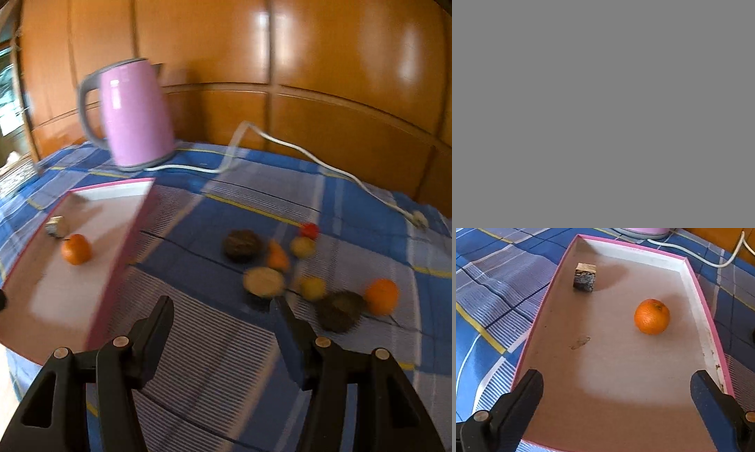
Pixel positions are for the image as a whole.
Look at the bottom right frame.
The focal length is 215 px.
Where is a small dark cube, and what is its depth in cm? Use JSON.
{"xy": [584, 277], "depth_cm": 24.8}
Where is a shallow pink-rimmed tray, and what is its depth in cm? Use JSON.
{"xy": [705, 315], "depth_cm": 24.7}
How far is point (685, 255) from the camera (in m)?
0.409
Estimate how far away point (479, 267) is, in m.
0.268
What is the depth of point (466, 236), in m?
0.333
